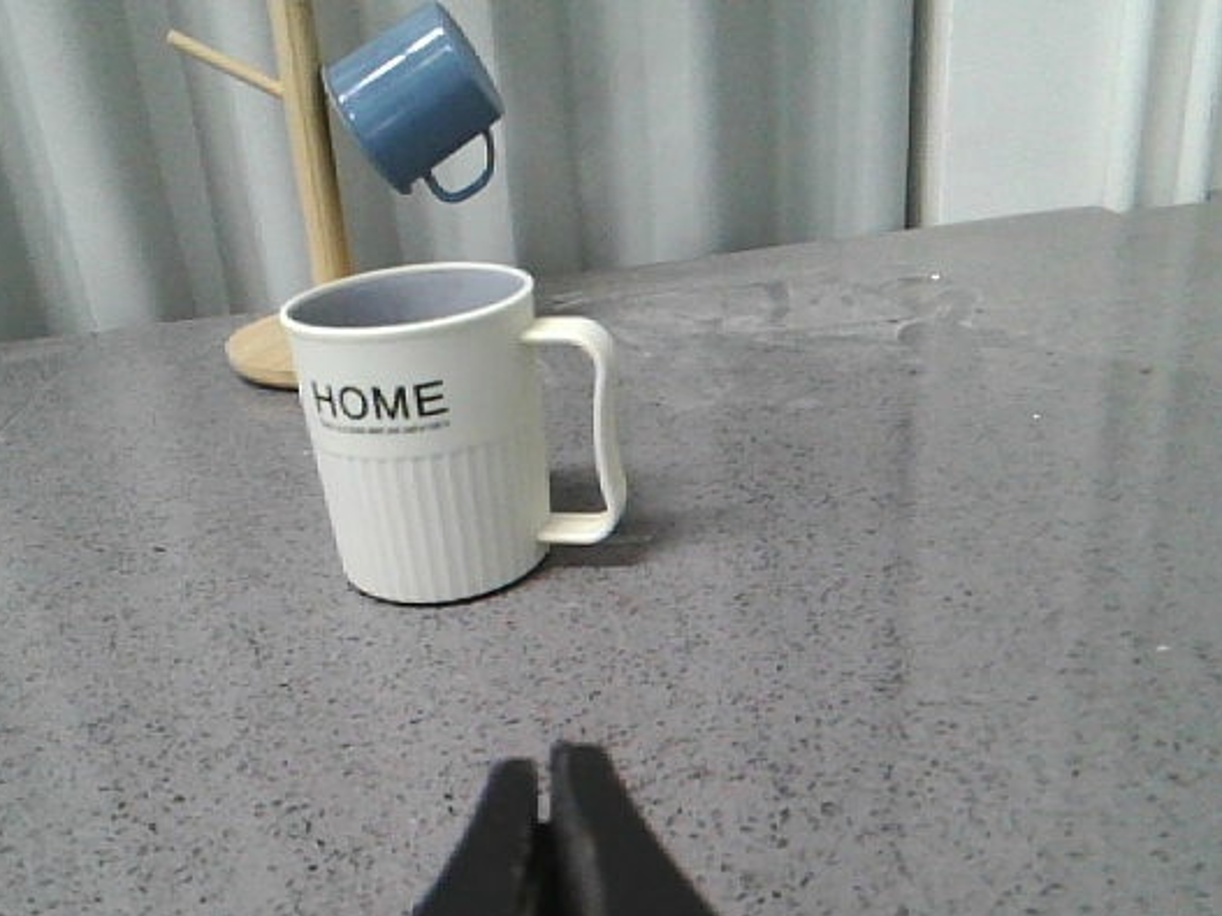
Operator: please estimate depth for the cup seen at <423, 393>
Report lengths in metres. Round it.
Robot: Approx. 0.35 metres.
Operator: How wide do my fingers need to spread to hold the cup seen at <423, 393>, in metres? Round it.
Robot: Approx. 0.10 metres.
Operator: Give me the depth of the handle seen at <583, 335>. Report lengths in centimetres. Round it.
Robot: Approx. 36 centimetres.
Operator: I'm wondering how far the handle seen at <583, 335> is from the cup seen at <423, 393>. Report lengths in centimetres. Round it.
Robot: Approx. 5 centimetres.
